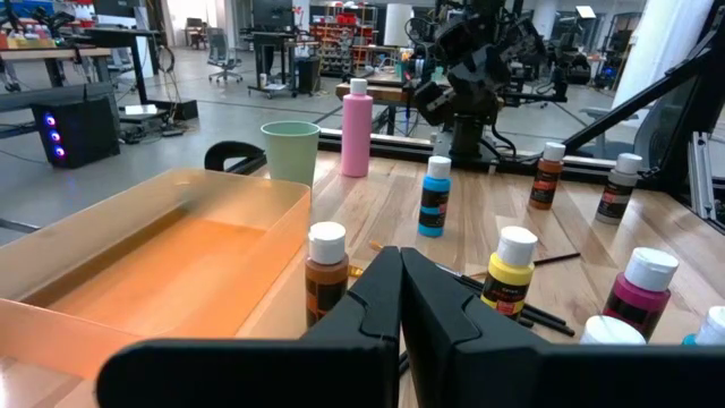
Seen from the wrist camera, the translucent orange tray @ 160,264 is offset from the fingertips by 213mm to the left.
Seen from the wrist camera, the brown paint bottle @ 325,264 is offset from the fingertips by 39mm to the left.
Seen from the wrist camera, the white cap @ 653,265 is offset from the fingertips by 189mm to the right.
